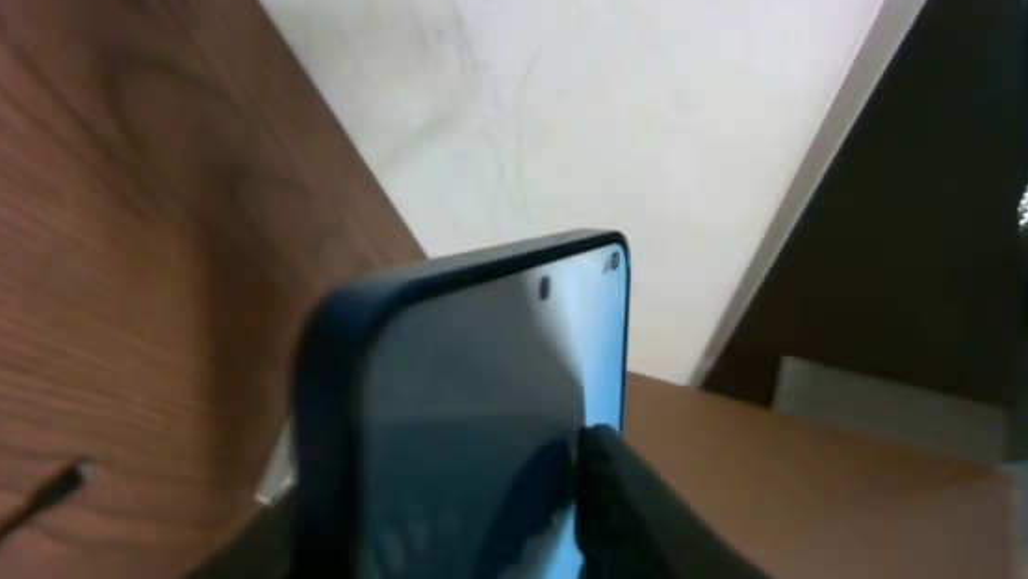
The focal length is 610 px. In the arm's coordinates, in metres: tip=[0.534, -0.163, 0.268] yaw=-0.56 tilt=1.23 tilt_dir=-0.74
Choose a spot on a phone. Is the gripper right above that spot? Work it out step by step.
Phone: pixel (461, 366)
Spot straight below the gripper: (466, 459)
Error right in the image ≈ -0.009 m
Error up in the image ≈ 0.031 m
Image right, in the arm's axes = (cos(yaw), sin(yaw)) = (cos(-0.56), sin(-0.56)) = (0.847, -0.531)
Image up, in the arm's axes = (-sin(yaw), cos(yaw)) = (0.531, 0.847)
Move = error right × image right + error up × image up = -0.009 × (0.847, -0.531) + 0.031 × (0.531, 0.847) = (0.009, 0.031) m
New position = tip + move = (0.534, -0.163) + (0.009, 0.031) = (0.543, -0.132) m
Length of the move = √(0.009² + 0.031²) = 0.032 m
Lined up (within 0.02 m)? 0.032 ≥ 0.02, so no
